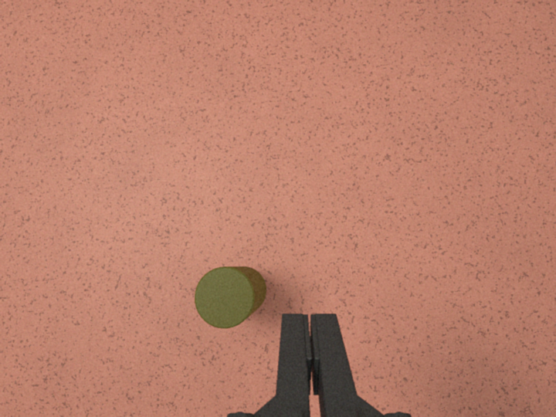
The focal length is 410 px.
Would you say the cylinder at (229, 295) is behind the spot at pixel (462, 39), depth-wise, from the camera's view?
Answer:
no
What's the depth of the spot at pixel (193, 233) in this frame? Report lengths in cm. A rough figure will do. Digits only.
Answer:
36
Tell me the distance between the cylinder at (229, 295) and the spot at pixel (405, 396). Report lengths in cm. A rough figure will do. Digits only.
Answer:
17
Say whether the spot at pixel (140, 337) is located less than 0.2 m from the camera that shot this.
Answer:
no
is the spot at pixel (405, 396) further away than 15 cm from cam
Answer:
yes
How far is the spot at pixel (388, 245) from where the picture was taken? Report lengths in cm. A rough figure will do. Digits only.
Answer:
35
